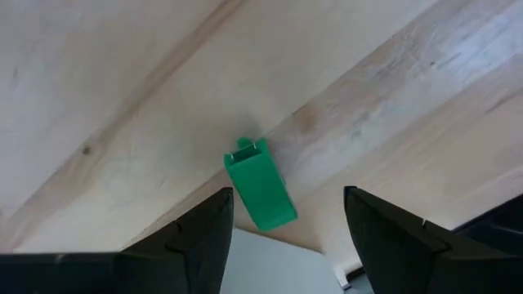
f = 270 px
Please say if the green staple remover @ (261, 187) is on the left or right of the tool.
left
